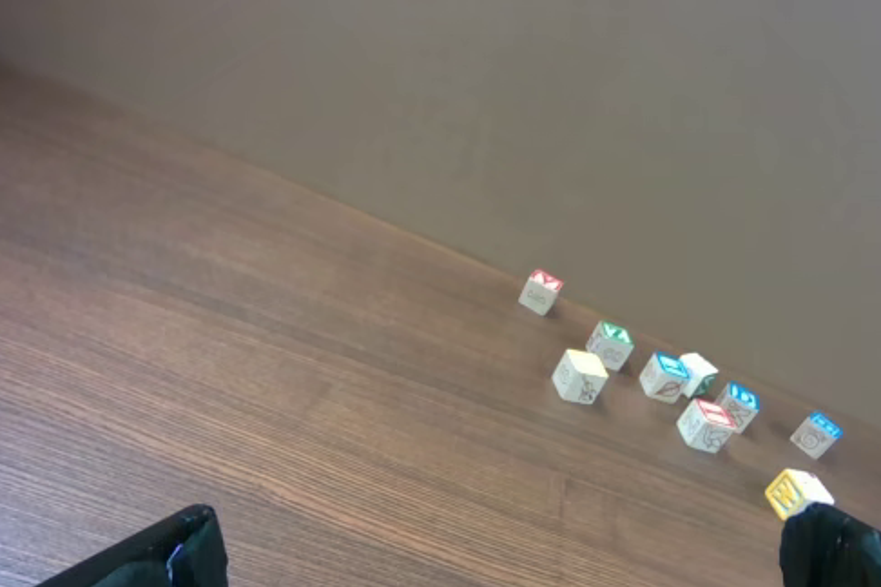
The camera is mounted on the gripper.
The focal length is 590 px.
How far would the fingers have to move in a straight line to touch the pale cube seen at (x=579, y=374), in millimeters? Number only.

367

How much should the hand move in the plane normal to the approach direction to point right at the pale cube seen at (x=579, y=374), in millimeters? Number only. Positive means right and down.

(50, 162)

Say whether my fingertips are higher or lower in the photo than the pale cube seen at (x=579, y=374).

lower

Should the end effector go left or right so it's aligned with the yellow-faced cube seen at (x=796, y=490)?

right

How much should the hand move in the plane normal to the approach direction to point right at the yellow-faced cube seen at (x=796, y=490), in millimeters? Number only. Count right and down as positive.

(216, 236)

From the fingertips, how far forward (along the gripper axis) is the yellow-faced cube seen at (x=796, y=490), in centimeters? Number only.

27.6

